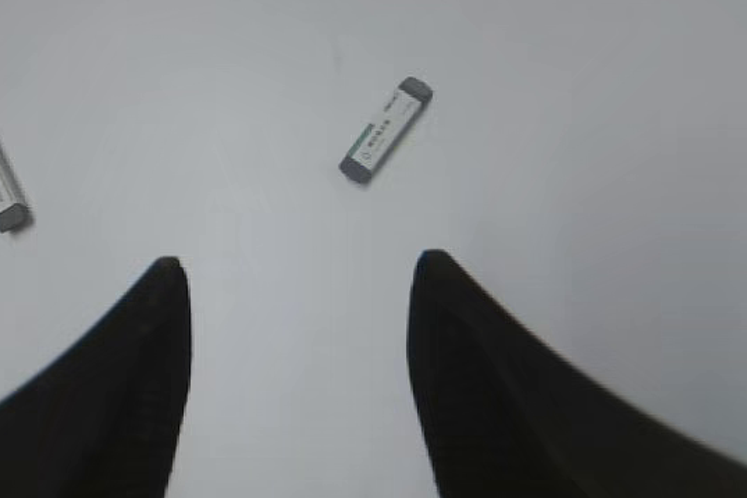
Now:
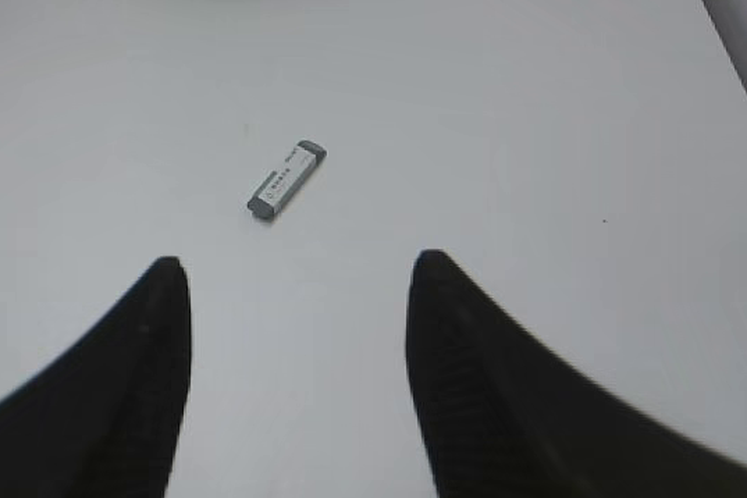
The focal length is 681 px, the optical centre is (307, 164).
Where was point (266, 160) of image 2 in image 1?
[363, 106]
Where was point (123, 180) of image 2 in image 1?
[196, 126]
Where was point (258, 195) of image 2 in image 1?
[351, 155]
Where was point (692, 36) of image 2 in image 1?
out of view
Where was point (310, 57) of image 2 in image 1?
out of view
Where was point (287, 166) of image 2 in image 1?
[386, 116]
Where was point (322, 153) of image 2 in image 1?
[428, 96]
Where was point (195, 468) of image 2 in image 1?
[294, 466]
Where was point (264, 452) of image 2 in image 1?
[366, 455]
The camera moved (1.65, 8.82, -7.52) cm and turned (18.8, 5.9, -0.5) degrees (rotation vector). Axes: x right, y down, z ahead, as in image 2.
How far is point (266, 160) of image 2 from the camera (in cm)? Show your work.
Match in image 1: (363, 106)
Lens distortion: small
Corrected for the turn = (363, 106) rotated by (-18.8, -5.9, 0.5) degrees = (292, 333)
Disparity in y = 333 − 160 = 173 px
Pixels from centre = 333 − 164 = 169 px
Depth = (focal length × move down − pixels from centre × move ahead) ÷ disparity = (681 × 8.82 − 169 × (-7.52)) ÷ 173 = (6006.42 − (-1270.88)) ÷ 173 = 7277.3 ÷ 173 = 42.1 cm
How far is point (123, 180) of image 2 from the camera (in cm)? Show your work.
Match in image 1: (196, 126)
Lens distortion: small
Corrected for the turn = (196, 126) rotated by (-18.8, -5.9, 0.5) degrees = (116, 355)
Disparity in y = 355 − 180 = 175 px
Pixels from centre = 355 − 164 = 191 px
Depth = (focal length × move down − pixels from centre × move ahead) ÷ disparity = (681 × 8.82 − 191 × (-7.52)) ÷ 175 = (6006.42 − (-1436.32)) ÷ 175 = 7442.74 ÷ 175 = 42.5 cm
